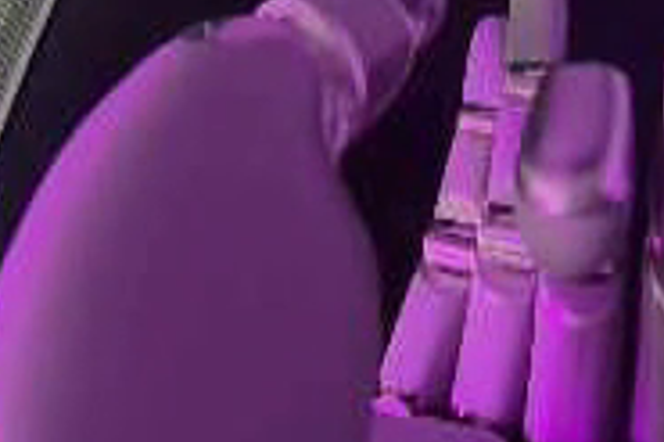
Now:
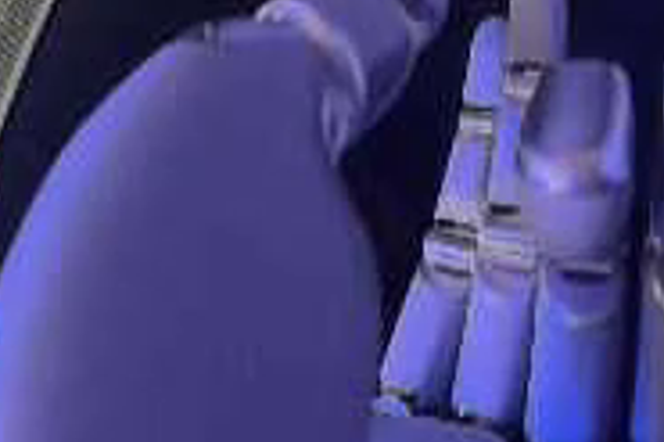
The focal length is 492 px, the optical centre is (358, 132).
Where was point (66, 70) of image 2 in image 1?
[69, 63]
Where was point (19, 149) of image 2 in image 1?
[23, 142]
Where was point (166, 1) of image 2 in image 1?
out of view
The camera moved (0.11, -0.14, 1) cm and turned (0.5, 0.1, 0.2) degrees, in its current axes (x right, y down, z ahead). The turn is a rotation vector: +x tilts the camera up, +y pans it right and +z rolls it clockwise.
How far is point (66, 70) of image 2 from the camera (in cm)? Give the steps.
Same point in image 1: (69, 63)
Lens distortion: too large to triangulate
Estimated depth ≈ 110.8 cm
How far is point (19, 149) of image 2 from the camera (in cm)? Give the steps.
Same point in image 1: (23, 142)
Lens distortion: too large to triangulate
Estimated depth ≈ 109.7 cm
